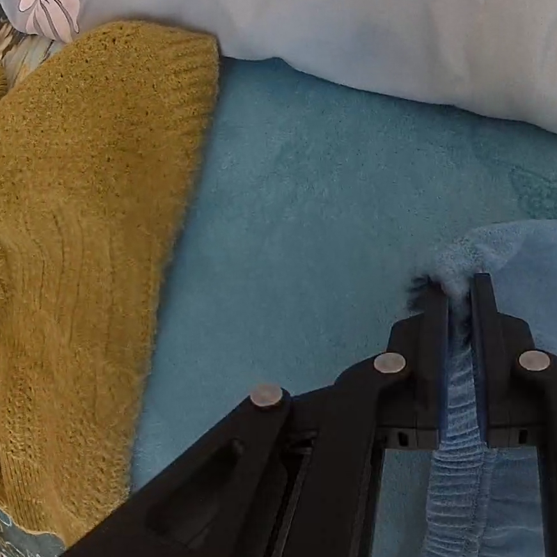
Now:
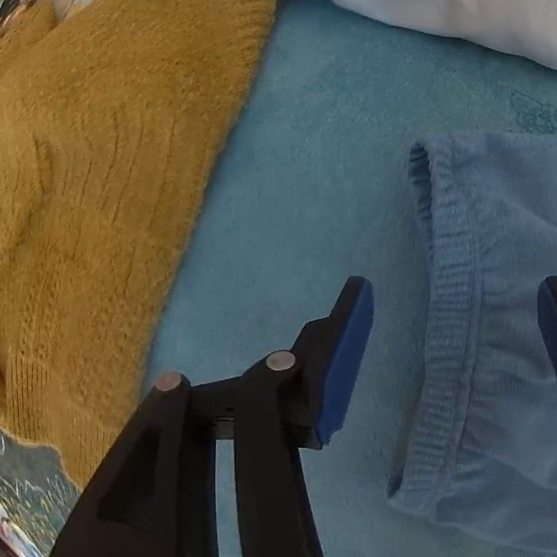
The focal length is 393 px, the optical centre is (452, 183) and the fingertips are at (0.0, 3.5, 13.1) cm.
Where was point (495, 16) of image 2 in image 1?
[490, 75]
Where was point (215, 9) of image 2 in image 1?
[148, 85]
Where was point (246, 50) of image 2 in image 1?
[185, 136]
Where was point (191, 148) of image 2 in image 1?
[134, 264]
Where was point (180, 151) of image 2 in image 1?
[123, 268]
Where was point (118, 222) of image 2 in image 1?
[74, 344]
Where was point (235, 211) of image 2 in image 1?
[194, 329]
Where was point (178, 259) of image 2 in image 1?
[142, 383]
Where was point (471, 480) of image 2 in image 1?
out of view
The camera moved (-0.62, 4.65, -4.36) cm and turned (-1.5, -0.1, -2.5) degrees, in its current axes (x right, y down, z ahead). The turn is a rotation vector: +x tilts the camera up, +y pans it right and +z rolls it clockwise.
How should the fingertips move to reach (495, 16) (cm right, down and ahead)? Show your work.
Match in image 1: (490, 75)
Lens distortion: too large to triangulate
Depth by eye ≈ 22.0 cm
Right of the camera ≈ 2.6 cm
Down from the camera ≈ -10.0 cm
Offset = (right, down, depth) - fingertips = (2.6, -10.0, 22.0) - (0.0, 3.5, 13.1) = (2.6, -13.5, 8.9) cm
Would closing now pinch that exact spot? no
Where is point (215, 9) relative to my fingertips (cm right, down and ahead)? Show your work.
Match in image 1: (148, 85)
Lens distortion: too large to triangulate
Depth by eye ≈ 19.5 cm
Right of the camera ≈ -14.8 cm
Down from the camera ≈ -10.8 cm
Offset = (right, down, depth) - fingertips = (-14.8, -10.8, 19.5) - (0.0, 3.5, 13.1) = (-14.8, -14.3, 6.4) cm
Would closing now pinch that exact spot? no
